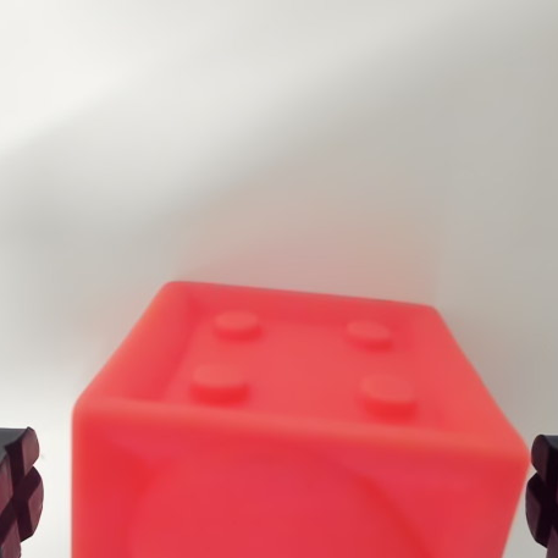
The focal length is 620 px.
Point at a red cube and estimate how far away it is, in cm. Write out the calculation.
Pixel: (265, 432)
Edge pixels: (73, 429), (512, 429)
Span in the image = 512 − 73 = 439 px
Physical span ≈ 5.3 cm
Distance = focal length × physical span ÷ span in the image = 620 × 5.3 ÷ 439 = 7.5 cm
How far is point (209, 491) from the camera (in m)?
0.075
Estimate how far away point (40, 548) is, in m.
0.135
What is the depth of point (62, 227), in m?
0.114
